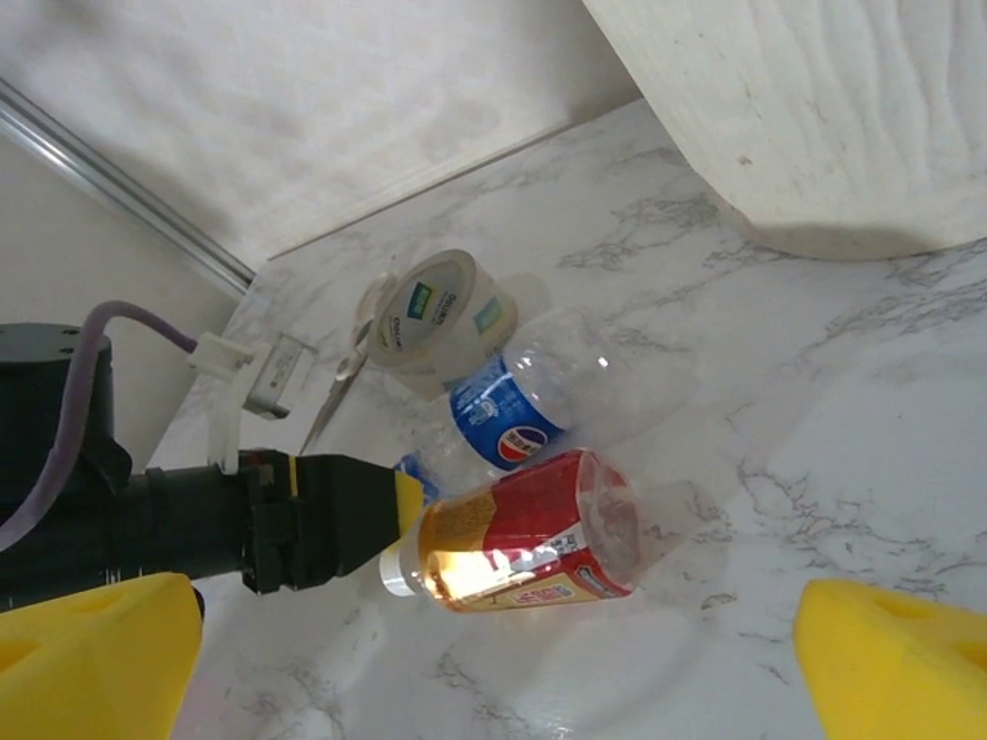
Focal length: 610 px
### The bottle located at (x=543, y=538), left of the hand or right of it?
A) left
B) right
B

### Depth reading at the bottle located at (x=543, y=538)?
A) 0.246 m
B) 0.130 m
A

